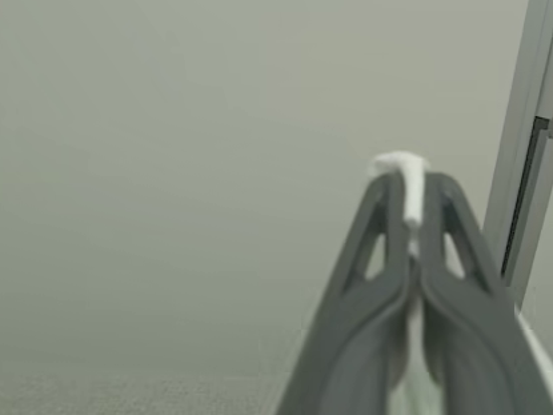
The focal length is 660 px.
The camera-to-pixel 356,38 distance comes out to 606 millimetres.
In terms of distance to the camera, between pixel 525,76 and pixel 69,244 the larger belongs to pixel 69,244.
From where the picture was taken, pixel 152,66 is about 633 millimetres away.
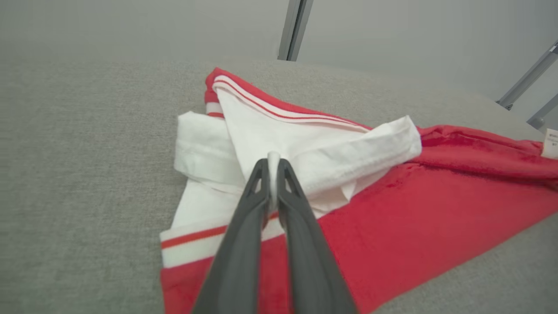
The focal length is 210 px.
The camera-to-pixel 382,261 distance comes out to 135 millimetres.
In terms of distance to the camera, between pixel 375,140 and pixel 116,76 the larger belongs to pixel 116,76.
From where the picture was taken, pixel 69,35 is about 497 millimetres away.
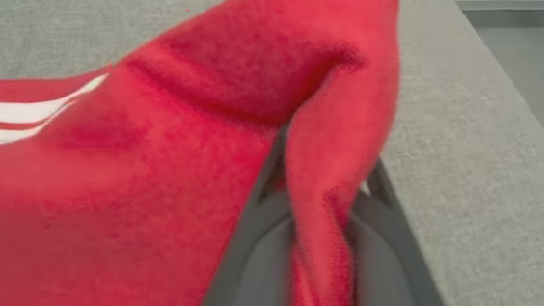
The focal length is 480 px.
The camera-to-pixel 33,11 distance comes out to 243 millimetres.
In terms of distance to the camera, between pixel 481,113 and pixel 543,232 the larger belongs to pixel 481,113.
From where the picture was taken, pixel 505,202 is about 201 millimetres away.
